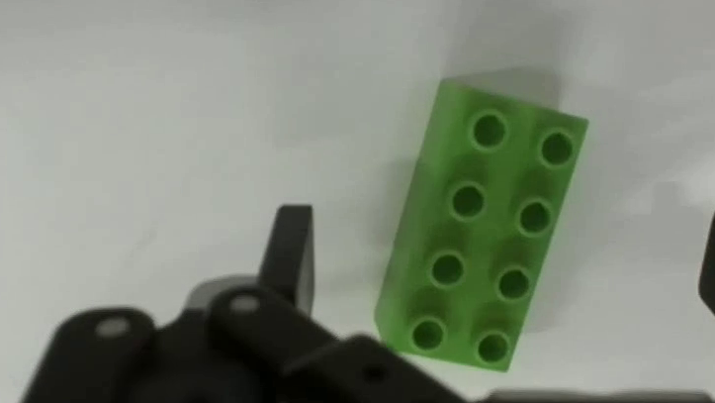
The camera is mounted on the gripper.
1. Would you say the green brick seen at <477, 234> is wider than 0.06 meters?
no
